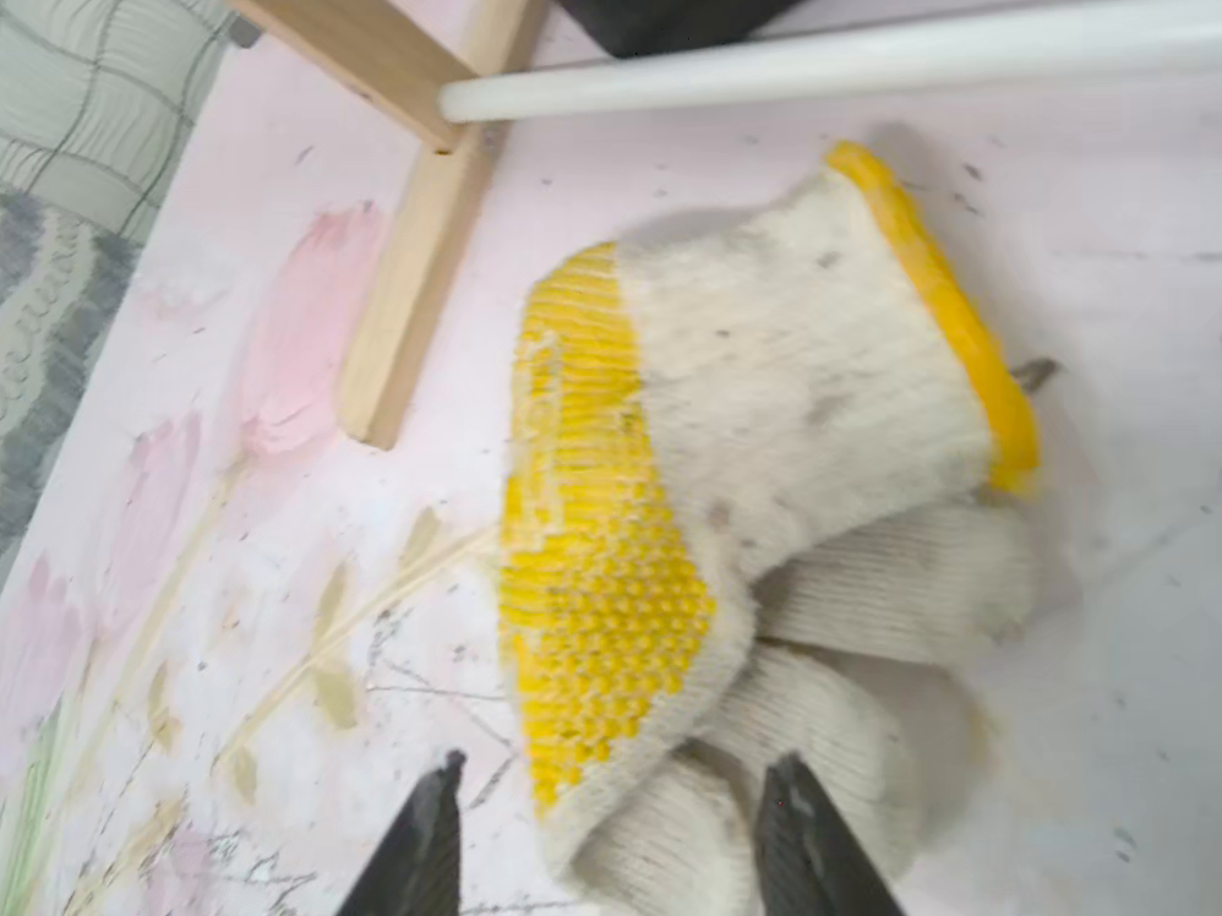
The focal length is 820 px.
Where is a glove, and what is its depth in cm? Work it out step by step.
Position in the image: (763, 386)
Opposite edges: (500, 611), (1024, 398)
Apparent size = √((1024 - 500)² + (611 - 398)²) = 566 px
Actual size ≈ 11.3 cm
Distance = focal length × actual size / apparent size = 820 × 11.3 / 566 = 16.4 cm
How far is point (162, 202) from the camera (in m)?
0.567
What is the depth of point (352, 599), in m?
0.265
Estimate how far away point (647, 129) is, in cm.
24.8
